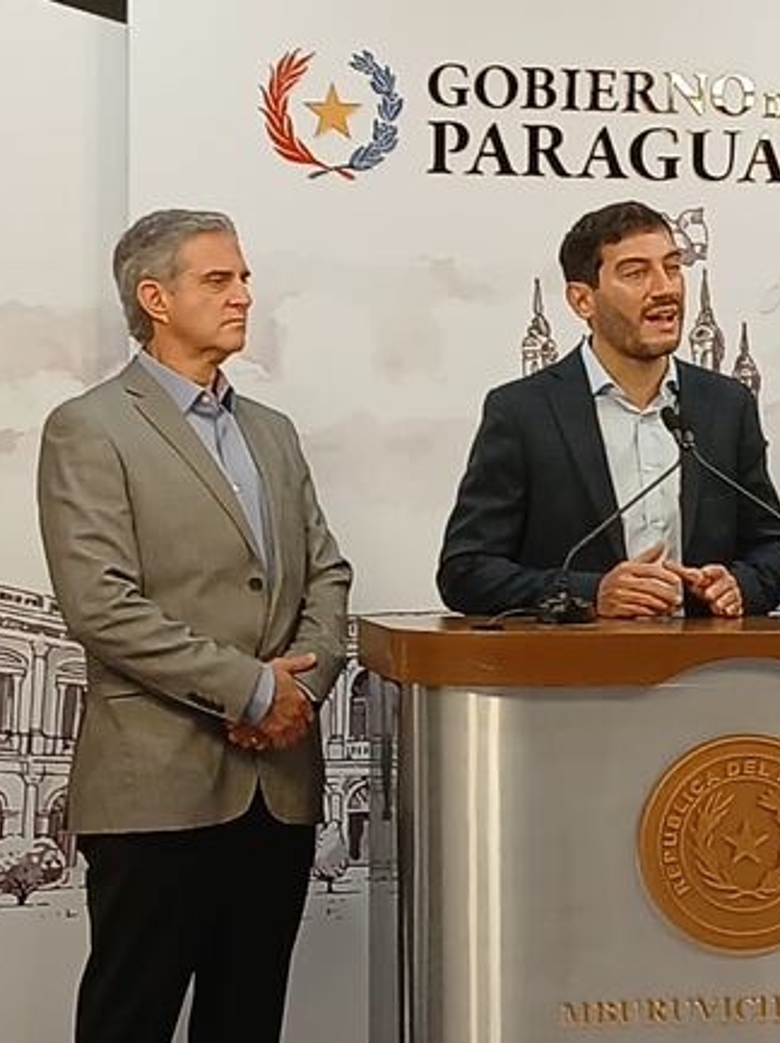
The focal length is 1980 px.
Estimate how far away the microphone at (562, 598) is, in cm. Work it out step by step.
Edges: (678, 456), (573, 622)
Actual size across the line of sight ≈ 25.5 cm
Apparent size = √((678 − 573)² + (622 − 456)²) = 196 px
Depth = focal length × actual size ÷ apparent size = 1980 × 25.5 ÷ 196 = 257.6 cm
